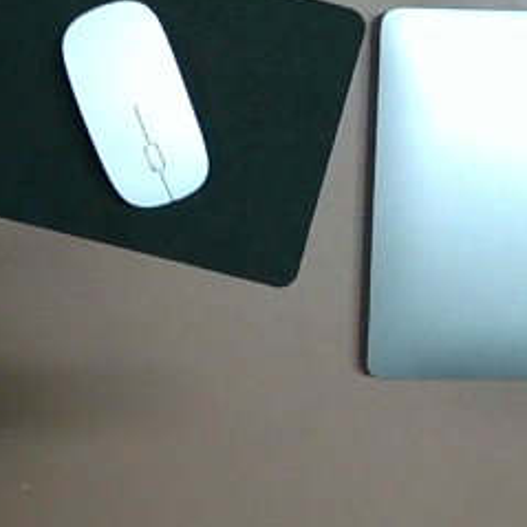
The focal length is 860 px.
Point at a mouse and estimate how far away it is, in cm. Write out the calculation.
Pixel: (120, 58)
Edges: (99, 5), (171, 204)
Span in pixels = √((171 − 99)² + (204 − 5)²) = 212 px
Actual span ≈ 11.3 cm
Depth = focal length × actual span ÷ span in pixels = 860 × 11.3 ÷ 212 = 45.8 cm
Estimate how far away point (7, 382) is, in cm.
50.5
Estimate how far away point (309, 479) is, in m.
0.521
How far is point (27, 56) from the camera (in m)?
0.471
